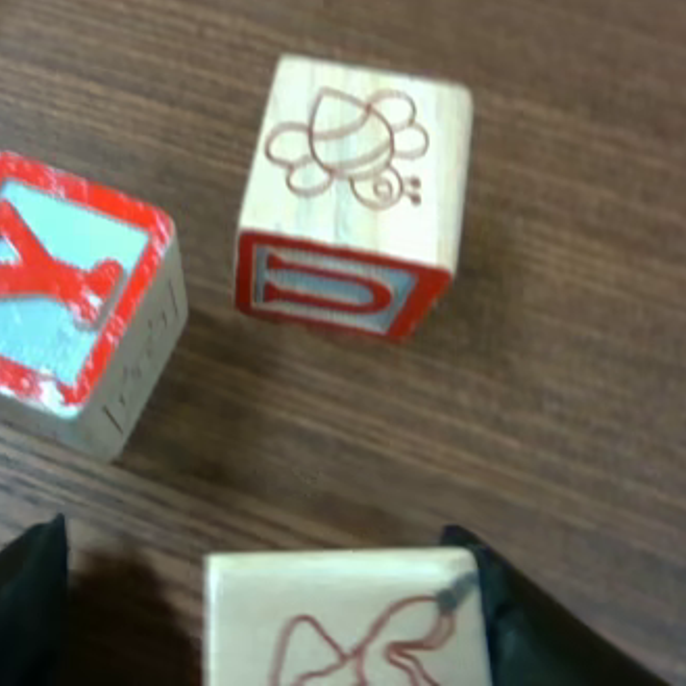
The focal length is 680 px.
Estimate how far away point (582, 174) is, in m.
0.132
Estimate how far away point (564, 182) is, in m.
0.131
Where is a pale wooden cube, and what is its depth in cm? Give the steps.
Position in the image: (332, 616)
Edge pixels: (207, 617), (482, 617)
Size in pixels = 482 - 207 = 275 px
Physical size: about 3.0 cm
Depth = focal length * physical size / size in pixels = 680 * 3.0 / 275 = 7.4 cm
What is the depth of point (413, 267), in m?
0.090
